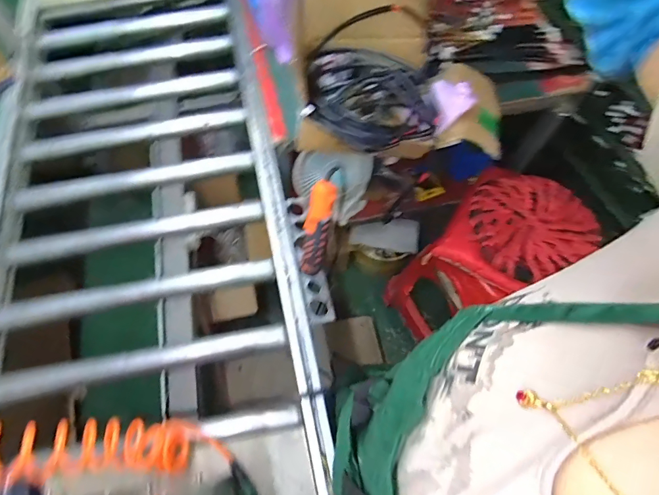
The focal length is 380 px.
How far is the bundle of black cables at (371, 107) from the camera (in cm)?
78.9
